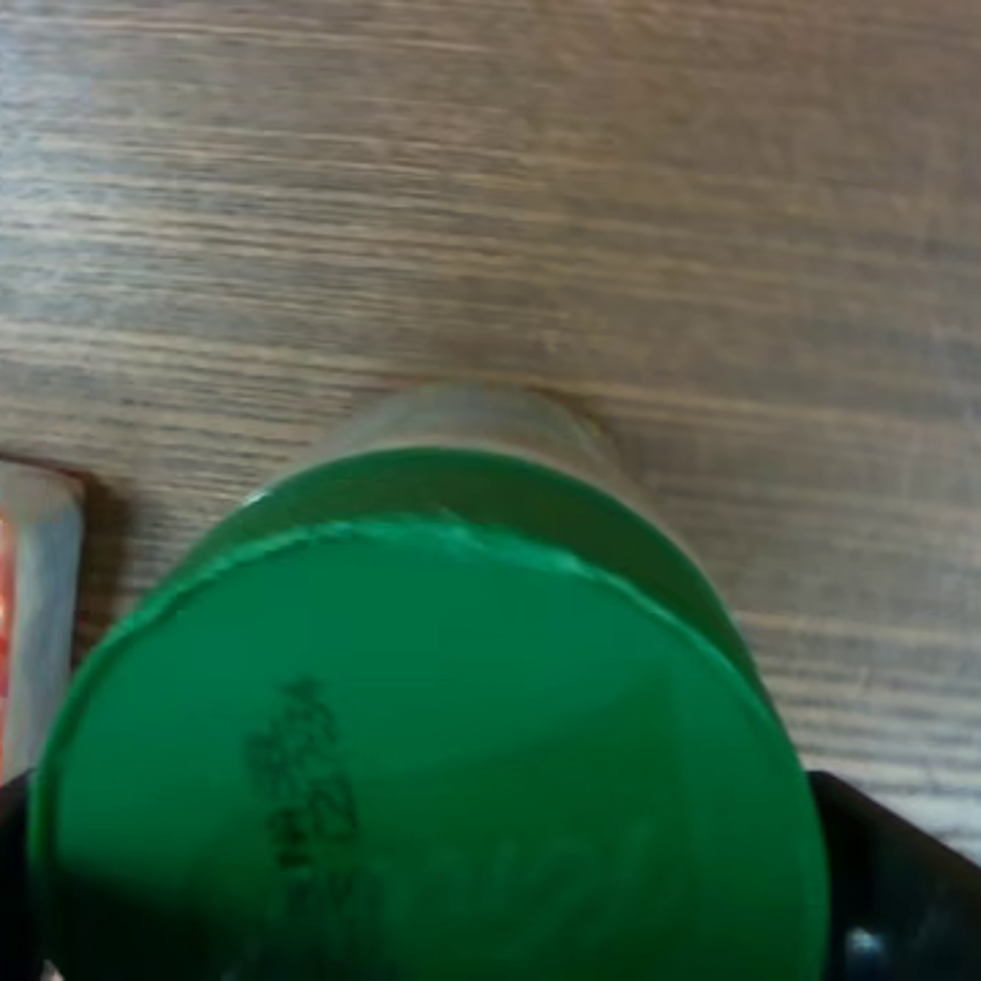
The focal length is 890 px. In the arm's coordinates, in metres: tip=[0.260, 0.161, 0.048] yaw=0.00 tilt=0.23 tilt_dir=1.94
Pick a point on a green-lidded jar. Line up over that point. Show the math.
Green-lidded jar: pixel (418, 767)
Where the gripper would land: (428, 812)
Error right in the picture ≈ 0.001 m
Error up in the picture ≈ 0.019 m
Picture right, in the arm's axes = (cos(yaw), sin(yaw)) = (cos(0.00), sin(0.00)) = (1.000, 0.000)
Picture up, in the arm's axes = (-sin(yaw), cos(yaw)) = (0.000, 1.000)
Move = error right · picture right + error up · picture up = 0.001 · (1.000, 0.000) + 0.019 · (0.000, 1.000) = (0.001, 0.019) m
New position = tip + move = (0.260, 0.161) + (0.001, 0.019) = (0.261, 0.180) m
Distance to move = √(0.001² + 0.019²) = 0.019 m
Lined up to begin with (within 0.02 m)? 0.019 < 0.02, so yes
